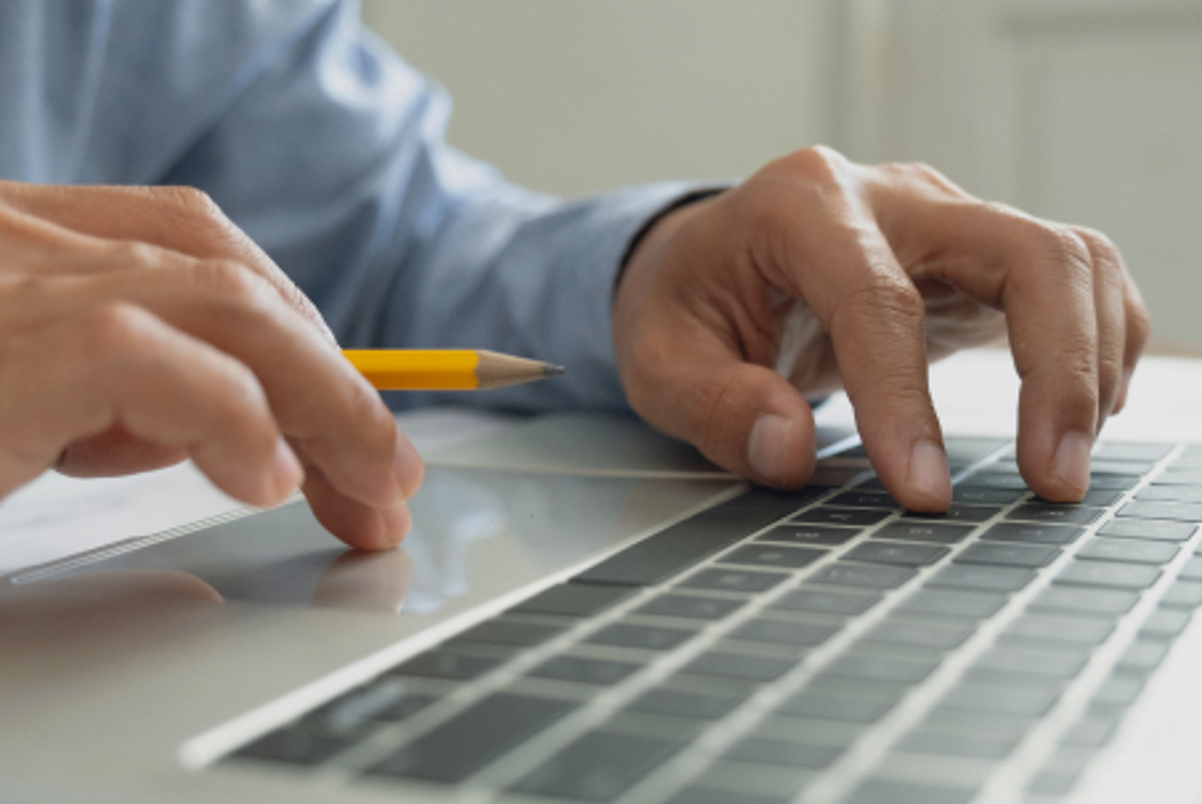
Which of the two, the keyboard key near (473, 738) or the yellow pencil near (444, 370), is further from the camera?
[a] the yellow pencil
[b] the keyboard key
a
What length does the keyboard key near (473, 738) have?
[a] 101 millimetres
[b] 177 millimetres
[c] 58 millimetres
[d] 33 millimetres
d
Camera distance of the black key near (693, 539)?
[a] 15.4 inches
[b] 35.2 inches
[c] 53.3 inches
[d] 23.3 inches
a
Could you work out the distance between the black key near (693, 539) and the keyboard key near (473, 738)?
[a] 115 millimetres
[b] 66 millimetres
a
